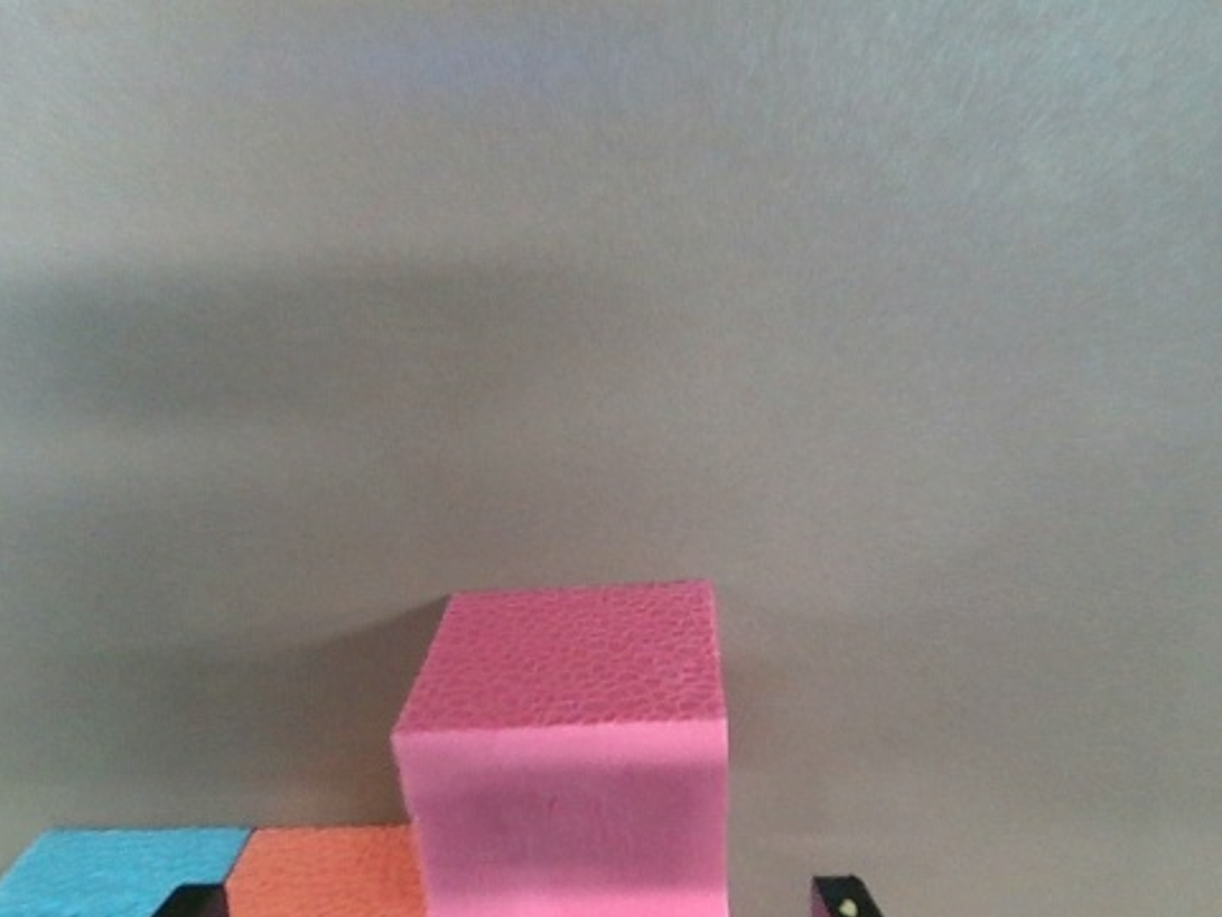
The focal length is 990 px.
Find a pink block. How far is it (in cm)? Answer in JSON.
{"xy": [558, 745], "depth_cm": 17.1}
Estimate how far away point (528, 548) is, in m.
0.224
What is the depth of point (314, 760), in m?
0.251
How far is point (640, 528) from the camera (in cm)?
22.0
